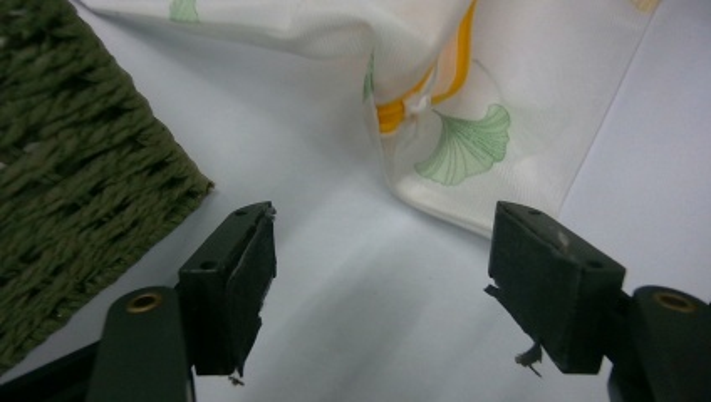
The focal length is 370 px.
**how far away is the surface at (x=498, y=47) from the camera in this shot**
18.5cm

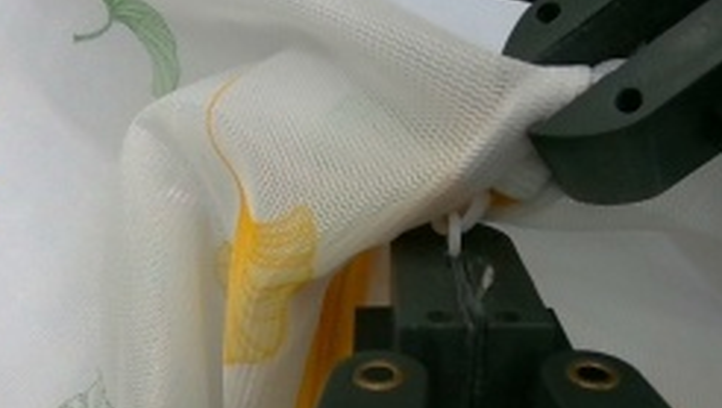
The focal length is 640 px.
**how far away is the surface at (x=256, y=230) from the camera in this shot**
9.8cm

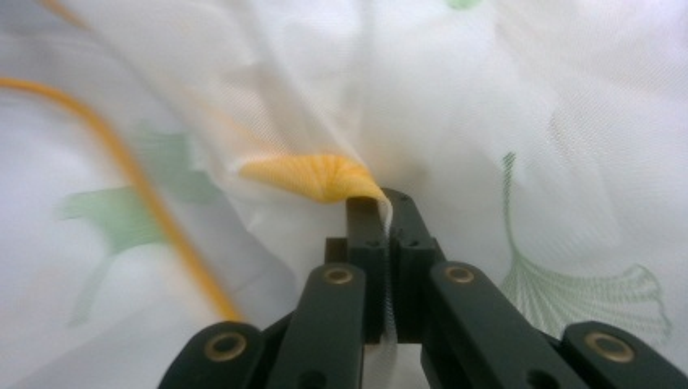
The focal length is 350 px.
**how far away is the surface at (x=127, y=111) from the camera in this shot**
15.3cm

